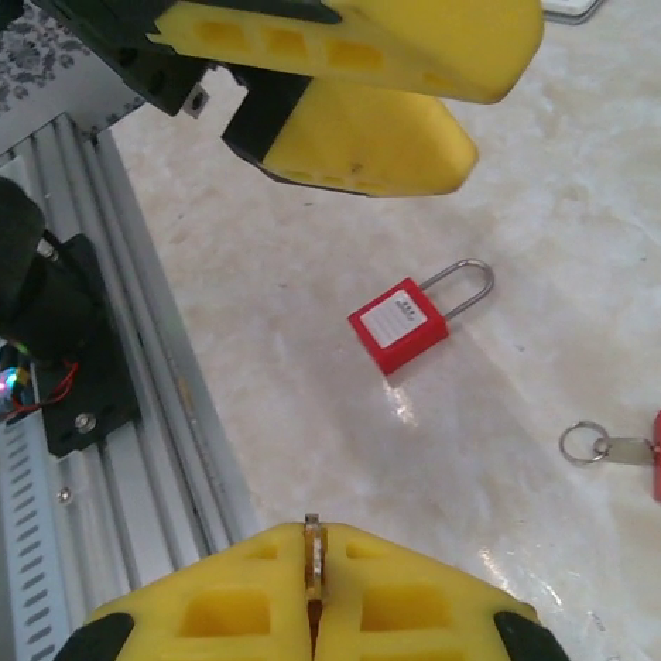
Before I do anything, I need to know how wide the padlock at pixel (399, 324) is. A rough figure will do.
Roughly 4 cm
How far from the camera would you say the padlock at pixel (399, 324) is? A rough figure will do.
Roughly 32 cm
